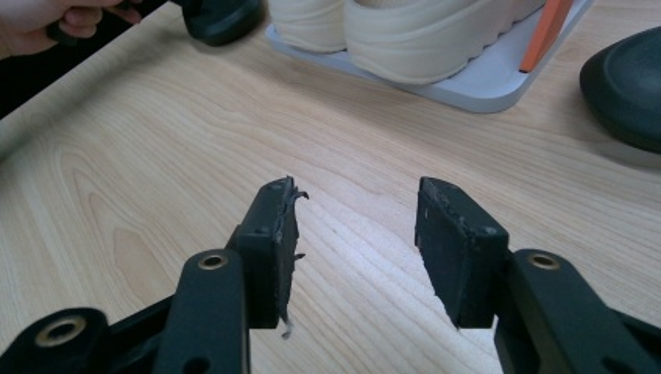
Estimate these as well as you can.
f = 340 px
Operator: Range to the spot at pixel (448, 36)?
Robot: Roughly 20.0 cm.
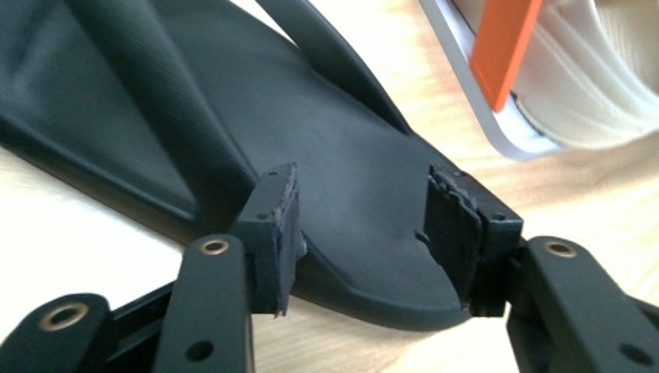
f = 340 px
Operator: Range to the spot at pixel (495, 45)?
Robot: Roughly 19.8 cm.
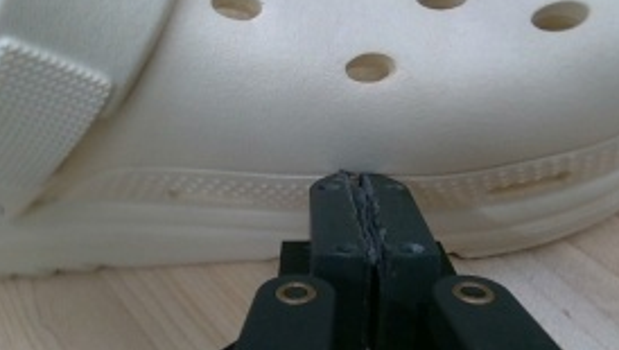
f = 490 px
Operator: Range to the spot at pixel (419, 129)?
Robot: Roughly 9.3 cm.
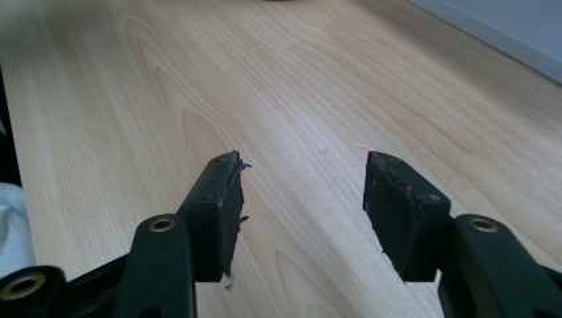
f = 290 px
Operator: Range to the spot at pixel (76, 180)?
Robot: Roughly 20.2 cm.
